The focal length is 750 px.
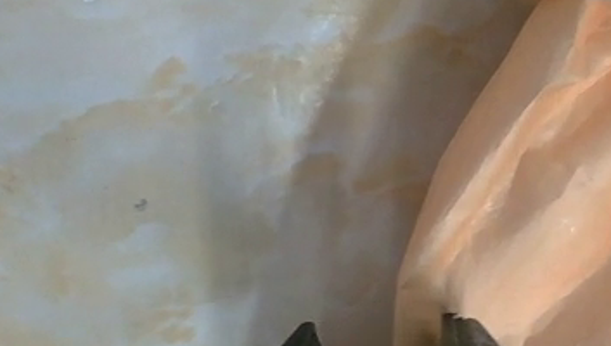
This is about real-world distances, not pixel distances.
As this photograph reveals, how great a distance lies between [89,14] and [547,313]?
0.352 feet

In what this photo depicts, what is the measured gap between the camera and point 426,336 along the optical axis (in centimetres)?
14.5

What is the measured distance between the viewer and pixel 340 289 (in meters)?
0.172

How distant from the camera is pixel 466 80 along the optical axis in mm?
170

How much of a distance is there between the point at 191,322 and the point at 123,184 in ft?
0.110

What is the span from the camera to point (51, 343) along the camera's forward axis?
153 millimetres

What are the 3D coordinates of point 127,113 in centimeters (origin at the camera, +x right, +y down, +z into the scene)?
(-3.3, -1.1, 14.8)

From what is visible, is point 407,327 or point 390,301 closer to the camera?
point 407,327

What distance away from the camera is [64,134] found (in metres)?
0.145

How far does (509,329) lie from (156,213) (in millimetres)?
76

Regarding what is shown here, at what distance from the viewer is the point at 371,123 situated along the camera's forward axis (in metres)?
0.165

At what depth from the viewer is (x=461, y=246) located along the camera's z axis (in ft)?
0.470

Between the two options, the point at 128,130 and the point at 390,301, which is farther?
the point at 390,301

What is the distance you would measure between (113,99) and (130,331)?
4.8 centimetres

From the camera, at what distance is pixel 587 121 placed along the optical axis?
0.462 ft

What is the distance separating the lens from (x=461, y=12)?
16.6 cm

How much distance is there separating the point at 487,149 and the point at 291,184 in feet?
0.147

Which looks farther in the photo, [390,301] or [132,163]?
[390,301]

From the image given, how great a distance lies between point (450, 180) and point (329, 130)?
0.105 ft

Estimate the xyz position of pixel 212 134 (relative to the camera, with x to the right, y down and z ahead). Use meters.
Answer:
(-0.018, -0.007, 0.154)

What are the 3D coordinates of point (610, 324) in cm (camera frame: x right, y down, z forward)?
(6.4, 3.2, 14.9)
